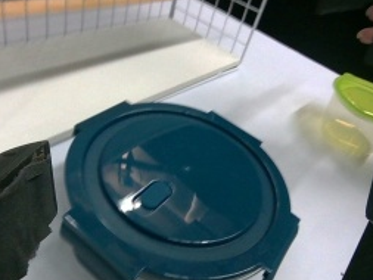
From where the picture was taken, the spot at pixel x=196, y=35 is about 51.9 centimetres away.
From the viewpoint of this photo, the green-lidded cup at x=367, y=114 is 36.0 centimetres away.
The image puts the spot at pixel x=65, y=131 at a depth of 28.8 centimetres.
